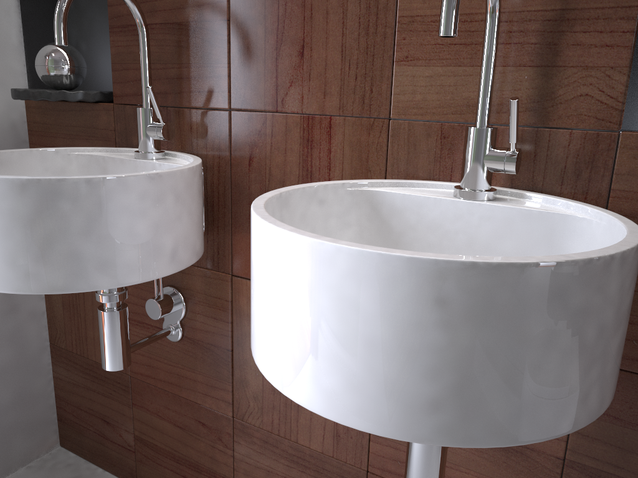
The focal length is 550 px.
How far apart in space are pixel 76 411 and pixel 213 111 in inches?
37.3

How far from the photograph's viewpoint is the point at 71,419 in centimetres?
150

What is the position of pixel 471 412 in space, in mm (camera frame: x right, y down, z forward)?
(127, 144, 459)

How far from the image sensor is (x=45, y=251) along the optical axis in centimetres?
77

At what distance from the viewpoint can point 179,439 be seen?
1.28 metres

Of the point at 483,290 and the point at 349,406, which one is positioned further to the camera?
the point at 349,406

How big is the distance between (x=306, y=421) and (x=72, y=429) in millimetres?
801

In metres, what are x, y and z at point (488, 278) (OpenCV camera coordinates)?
(0.13, 0.03, 0.43)

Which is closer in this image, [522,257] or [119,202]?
[522,257]

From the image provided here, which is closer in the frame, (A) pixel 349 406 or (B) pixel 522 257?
(B) pixel 522 257

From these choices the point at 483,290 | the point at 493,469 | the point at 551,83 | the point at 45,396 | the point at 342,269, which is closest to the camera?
the point at 483,290

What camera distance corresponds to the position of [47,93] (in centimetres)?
113

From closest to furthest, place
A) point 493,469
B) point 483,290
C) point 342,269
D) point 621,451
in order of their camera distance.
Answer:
point 483,290 → point 342,269 → point 621,451 → point 493,469

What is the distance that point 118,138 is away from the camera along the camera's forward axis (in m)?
1.18

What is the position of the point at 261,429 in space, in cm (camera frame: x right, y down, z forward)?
(-12, 39, 113)

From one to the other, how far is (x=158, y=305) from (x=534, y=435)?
0.83m

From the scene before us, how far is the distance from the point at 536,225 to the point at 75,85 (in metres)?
1.01

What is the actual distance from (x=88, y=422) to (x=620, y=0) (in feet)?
4.84

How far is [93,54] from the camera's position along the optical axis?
52.4 inches

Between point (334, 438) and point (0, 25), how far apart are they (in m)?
1.15

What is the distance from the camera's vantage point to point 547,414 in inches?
18.6

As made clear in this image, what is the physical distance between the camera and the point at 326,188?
0.77 m

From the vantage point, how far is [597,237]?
25.1 inches
